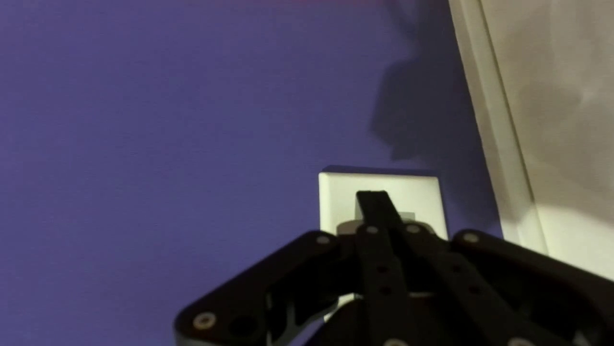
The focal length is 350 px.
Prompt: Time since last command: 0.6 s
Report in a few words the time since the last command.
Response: 0.6 seconds

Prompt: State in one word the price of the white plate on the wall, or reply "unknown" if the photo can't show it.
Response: Unknown

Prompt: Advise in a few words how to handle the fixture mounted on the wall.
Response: Press gently; don't pull it.

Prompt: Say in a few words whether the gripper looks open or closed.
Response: It looks closed.

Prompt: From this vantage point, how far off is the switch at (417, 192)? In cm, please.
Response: 22.2 cm

